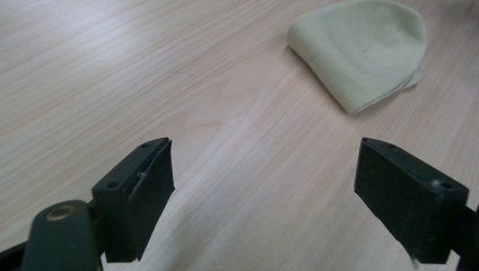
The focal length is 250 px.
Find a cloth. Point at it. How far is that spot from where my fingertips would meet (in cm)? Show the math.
Where the fingertips would meet: at (261, 149), depth ≈ 11.2 cm
Cloth: at (362, 47), depth ≈ 19.1 cm
Ahead = object depth − fingertip depth = 19.1 − 11.2 = 7.9 cm
Right of the fingertips ≈ 8.6 cm
Down from the fingertips ≈ -7.5 cm
Total distance = √(ahead² + right² + down²) = √(7.9² + 8.6² + (-7.5)²) = 13.9 cm
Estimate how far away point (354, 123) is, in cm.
17.4
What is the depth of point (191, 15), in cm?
21.2
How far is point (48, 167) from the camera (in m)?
0.137
